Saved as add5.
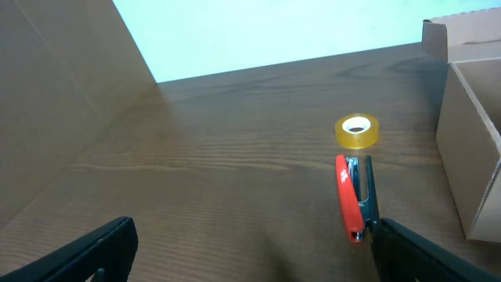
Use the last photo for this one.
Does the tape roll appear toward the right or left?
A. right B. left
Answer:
A
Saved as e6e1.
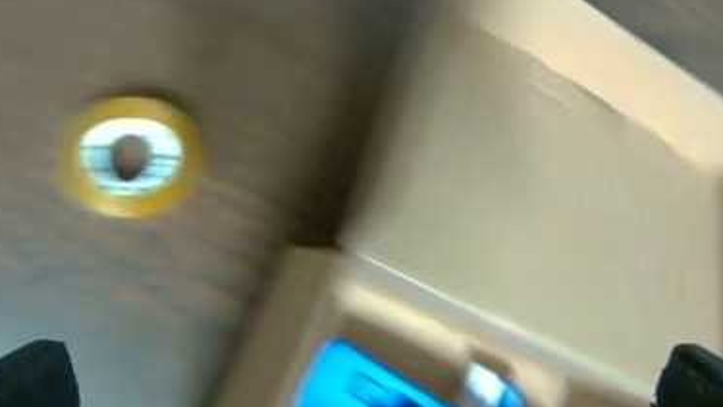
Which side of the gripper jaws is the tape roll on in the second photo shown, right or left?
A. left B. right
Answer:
A
